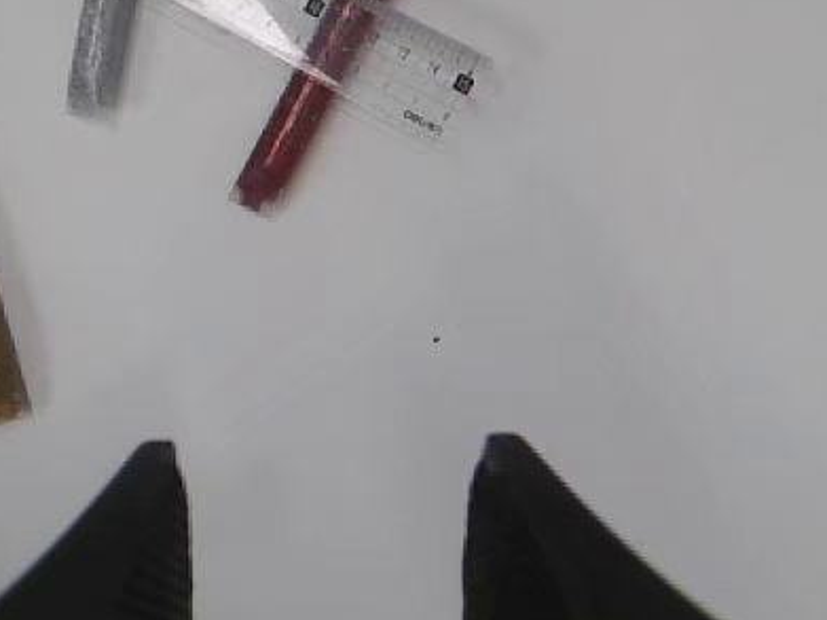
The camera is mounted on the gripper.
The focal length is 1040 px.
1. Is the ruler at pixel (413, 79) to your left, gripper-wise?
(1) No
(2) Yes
(1)
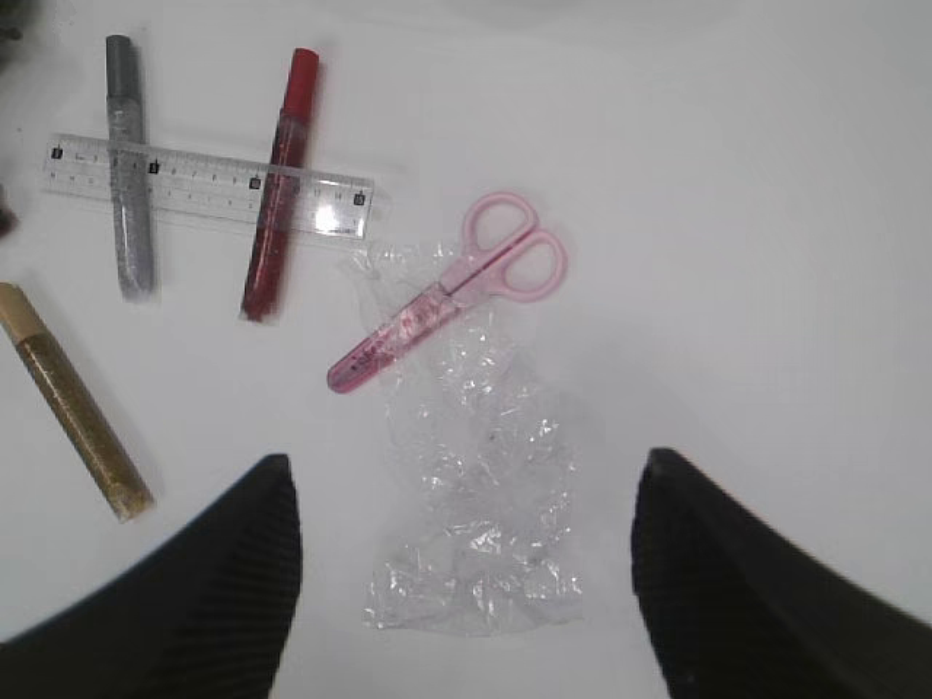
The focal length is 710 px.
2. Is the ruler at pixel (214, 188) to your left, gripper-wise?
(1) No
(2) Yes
(2)
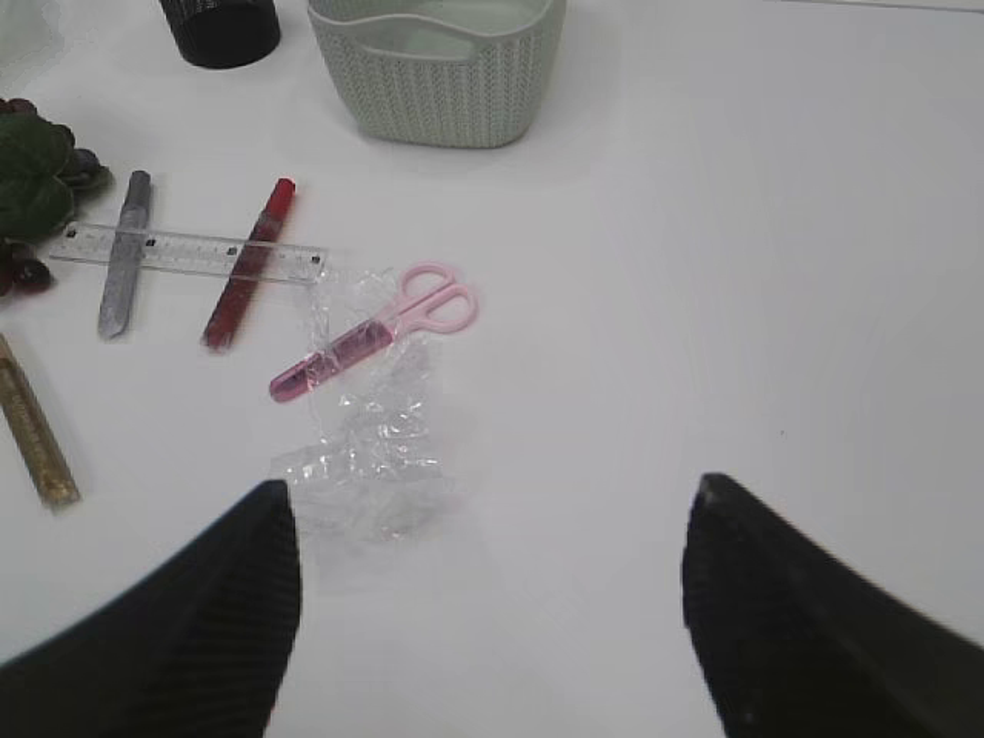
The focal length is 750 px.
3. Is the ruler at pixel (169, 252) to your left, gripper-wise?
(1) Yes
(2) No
(1)
